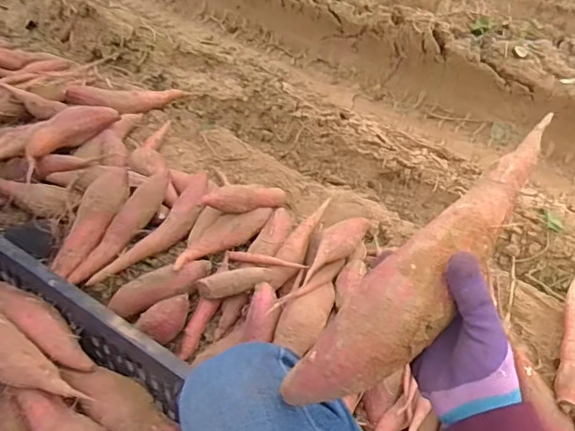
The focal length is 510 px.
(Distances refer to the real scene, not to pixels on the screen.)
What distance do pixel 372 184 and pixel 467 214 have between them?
2.610 ft

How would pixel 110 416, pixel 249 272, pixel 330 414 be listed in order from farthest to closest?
pixel 249 272 → pixel 110 416 → pixel 330 414

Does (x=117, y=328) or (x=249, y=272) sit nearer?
(x=117, y=328)

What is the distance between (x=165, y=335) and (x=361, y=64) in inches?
37.19

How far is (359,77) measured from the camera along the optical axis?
141.5 cm

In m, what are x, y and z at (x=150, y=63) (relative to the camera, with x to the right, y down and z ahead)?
(-0.369, -0.414, 1.453)

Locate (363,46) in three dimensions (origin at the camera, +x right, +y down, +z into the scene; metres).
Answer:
(0.212, -0.461, 1.385)

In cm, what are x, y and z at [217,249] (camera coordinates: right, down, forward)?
(-11.6, 5.9, 88.3)

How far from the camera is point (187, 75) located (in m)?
1.448

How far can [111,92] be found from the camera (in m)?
1.229

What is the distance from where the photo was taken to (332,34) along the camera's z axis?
1.455 metres

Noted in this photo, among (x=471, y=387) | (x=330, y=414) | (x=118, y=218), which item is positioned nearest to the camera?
(x=471, y=387)

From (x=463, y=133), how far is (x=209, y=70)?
716 millimetres

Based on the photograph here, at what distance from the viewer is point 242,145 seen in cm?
120.0

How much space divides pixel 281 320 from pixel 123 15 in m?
1.202

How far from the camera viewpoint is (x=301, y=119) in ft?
4.035

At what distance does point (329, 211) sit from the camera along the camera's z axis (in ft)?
3.365

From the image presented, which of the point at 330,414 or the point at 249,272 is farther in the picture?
the point at 249,272

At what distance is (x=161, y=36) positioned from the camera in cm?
149.0

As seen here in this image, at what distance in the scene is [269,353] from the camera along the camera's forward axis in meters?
0.447

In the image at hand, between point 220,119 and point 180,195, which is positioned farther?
point 220,119

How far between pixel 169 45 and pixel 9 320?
1.026 m

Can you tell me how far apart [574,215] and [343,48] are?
0.788m
